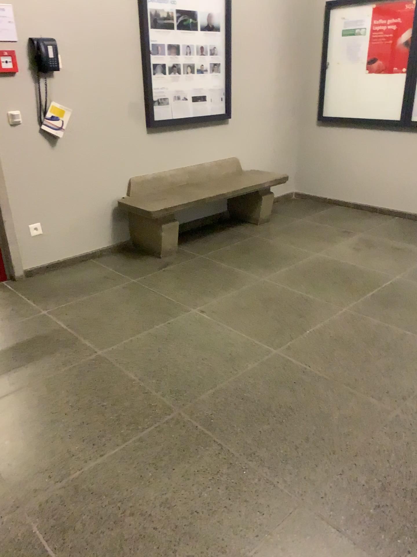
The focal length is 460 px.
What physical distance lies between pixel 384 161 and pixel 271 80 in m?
1.40

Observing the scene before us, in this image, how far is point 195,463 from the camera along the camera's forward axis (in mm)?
1788

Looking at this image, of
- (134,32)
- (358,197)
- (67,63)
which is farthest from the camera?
(358,197)

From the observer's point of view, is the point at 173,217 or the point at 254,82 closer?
the point at 173,217

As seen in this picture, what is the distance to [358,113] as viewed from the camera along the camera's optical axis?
465 centimetres

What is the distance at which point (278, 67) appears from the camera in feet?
15.4

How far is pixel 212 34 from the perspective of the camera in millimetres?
4113

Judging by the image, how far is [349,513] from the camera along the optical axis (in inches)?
62.0

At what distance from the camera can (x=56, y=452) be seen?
1.85 meters

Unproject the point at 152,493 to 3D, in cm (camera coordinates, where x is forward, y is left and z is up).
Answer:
(166, 20, -79)

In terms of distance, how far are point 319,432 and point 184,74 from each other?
128 inches

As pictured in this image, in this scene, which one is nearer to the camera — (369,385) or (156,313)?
(369,385)

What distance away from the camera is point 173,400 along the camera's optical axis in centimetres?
215

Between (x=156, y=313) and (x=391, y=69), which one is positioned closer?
(x=156, y=313)

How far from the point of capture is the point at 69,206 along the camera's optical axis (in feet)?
11.9

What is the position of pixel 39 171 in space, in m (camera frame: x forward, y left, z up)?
(3.37, 1.23, 0.73)

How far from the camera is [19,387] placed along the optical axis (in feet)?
7.38

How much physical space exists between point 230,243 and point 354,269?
3.66 ft

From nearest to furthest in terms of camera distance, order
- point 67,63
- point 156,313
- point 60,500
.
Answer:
point 60,500
point 156,313
point 67,63

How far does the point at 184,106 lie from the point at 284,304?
2.13 meters

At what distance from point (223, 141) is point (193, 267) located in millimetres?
1574

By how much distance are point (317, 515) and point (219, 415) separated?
606 mm

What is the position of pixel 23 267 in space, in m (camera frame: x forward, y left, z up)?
(3.46, 1.38, 0.04)
